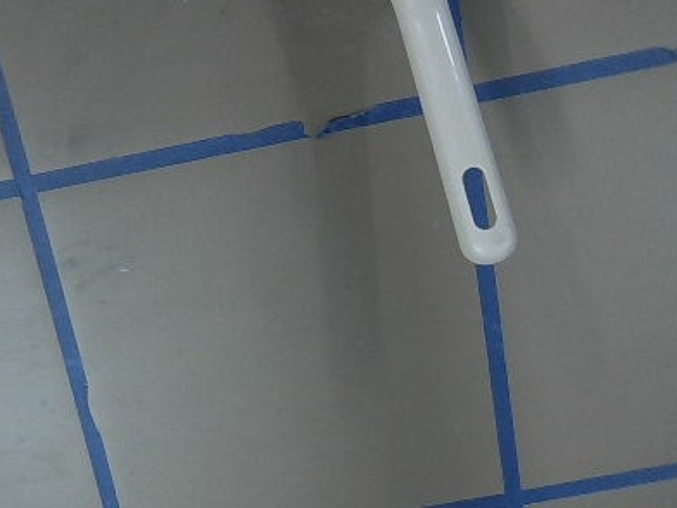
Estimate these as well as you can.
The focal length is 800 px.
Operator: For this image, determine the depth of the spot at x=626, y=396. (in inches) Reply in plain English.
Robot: Maybe 18.7 in.
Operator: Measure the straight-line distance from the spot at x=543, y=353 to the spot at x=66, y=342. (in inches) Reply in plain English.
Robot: Best guess: 10.7 in.
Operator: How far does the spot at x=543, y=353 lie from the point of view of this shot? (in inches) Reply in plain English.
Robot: I'd estimate 18.3 in.
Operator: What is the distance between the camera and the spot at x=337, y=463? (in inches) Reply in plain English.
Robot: About 18.6 in.
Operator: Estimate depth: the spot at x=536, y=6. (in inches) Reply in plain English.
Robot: Approximately 16.7 in.
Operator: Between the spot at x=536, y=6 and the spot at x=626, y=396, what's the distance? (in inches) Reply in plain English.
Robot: Straight line: 8.8 in.
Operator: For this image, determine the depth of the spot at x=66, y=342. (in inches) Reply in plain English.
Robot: 17.5 in from the camera.
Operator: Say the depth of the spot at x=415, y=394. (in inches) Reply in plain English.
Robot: Maybe 18.3 in.
